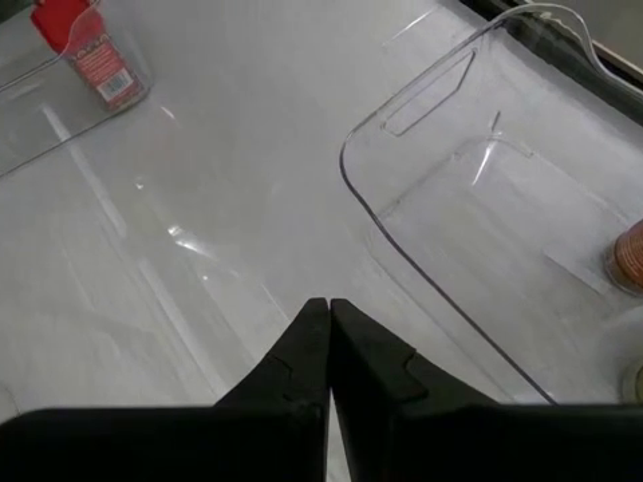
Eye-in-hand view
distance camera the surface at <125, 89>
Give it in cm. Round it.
40 cm
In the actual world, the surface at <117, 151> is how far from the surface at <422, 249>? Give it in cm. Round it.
29 cm
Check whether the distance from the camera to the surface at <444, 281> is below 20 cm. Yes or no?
No
